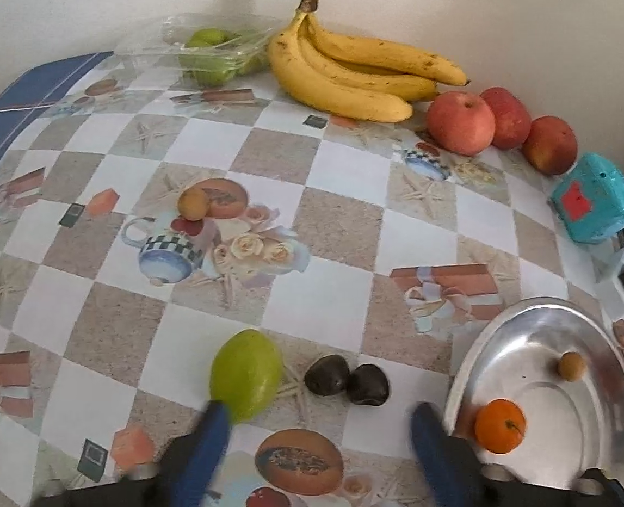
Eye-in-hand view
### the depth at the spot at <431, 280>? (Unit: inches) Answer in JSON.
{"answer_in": 9.5}

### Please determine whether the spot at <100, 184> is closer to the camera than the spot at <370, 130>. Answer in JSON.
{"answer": true}

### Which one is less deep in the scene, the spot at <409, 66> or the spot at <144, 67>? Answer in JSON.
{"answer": "spot at <409, 66>"}

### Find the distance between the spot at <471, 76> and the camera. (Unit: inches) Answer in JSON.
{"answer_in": 14.5}

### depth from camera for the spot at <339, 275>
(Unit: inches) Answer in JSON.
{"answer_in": 9.2}

